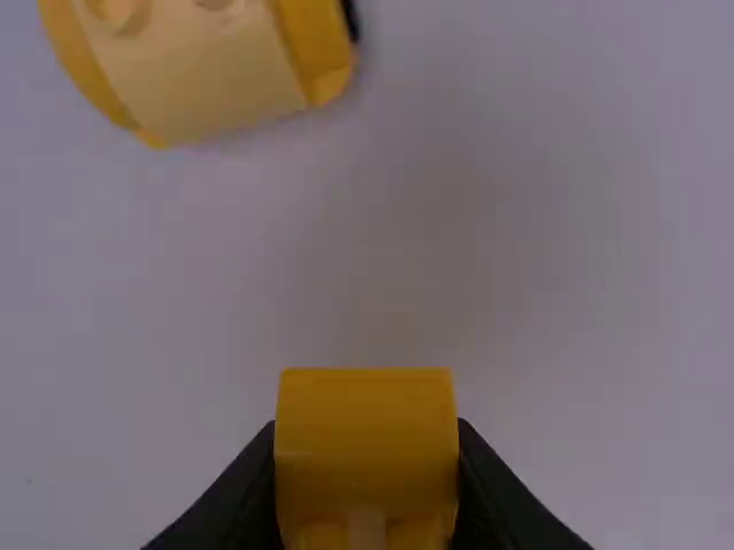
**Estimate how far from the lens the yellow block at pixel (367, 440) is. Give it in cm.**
Roughly 7.8 cm

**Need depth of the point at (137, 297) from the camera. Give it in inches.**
Roughly 5.5 in

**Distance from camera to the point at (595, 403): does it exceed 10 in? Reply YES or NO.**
NO

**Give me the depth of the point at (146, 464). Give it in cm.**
Roughly 16.8 cm

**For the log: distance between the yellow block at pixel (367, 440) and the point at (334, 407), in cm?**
Roughly 0.8 cm

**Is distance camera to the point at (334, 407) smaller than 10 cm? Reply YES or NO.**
YES

